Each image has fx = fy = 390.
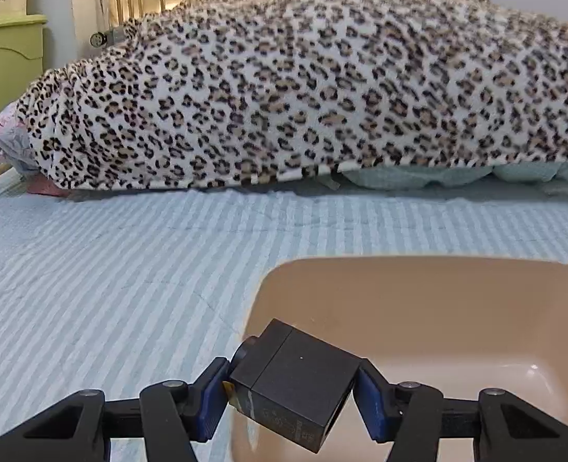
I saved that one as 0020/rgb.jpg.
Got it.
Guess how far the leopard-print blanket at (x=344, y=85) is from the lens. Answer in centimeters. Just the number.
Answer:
56.9
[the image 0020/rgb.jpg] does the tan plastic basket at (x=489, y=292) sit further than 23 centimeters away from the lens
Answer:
yes
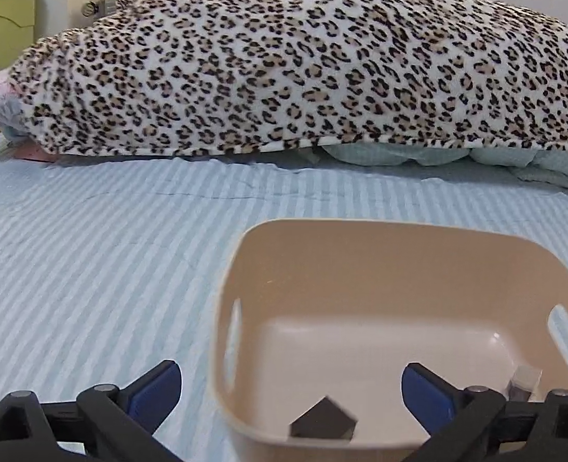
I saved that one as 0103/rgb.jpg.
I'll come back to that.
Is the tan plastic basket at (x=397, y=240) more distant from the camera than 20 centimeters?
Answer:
yes
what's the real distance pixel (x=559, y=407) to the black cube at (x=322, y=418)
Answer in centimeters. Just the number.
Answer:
22.1
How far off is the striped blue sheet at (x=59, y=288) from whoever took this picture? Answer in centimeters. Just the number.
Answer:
39.5
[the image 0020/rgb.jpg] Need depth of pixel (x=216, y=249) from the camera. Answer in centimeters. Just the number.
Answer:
52.4
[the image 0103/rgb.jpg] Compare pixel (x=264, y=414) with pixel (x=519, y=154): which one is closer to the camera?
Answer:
pixel (x=264, y=414)
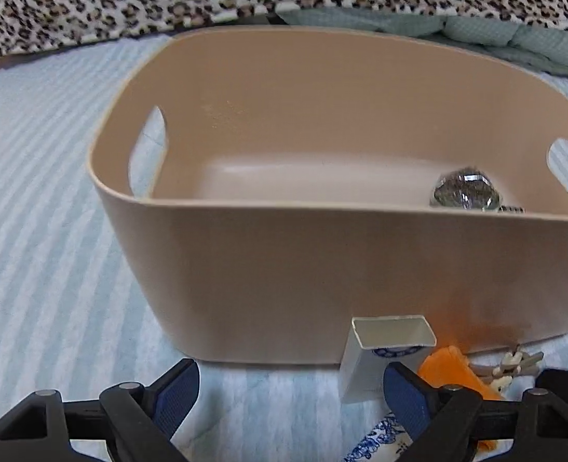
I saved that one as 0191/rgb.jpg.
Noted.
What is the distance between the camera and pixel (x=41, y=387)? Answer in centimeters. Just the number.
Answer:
17.1
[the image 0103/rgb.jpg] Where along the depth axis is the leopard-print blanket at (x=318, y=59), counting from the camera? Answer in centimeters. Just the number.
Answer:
58.5
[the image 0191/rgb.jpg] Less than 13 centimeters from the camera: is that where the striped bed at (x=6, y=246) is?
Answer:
no
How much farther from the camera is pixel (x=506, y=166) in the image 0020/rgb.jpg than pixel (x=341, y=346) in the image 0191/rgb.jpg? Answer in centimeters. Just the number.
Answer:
48.5
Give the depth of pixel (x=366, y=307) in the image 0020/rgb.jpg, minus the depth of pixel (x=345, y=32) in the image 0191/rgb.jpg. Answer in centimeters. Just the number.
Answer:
5.8
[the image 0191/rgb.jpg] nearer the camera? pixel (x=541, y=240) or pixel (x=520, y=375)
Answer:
pixel (x=541, y=240)
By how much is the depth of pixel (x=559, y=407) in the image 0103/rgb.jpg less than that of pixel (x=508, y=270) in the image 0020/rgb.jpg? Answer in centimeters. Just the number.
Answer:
22.0
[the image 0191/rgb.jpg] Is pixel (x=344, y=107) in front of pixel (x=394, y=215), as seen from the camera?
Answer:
no
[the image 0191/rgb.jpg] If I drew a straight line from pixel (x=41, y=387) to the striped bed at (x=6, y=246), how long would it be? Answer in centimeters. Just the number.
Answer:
12.7
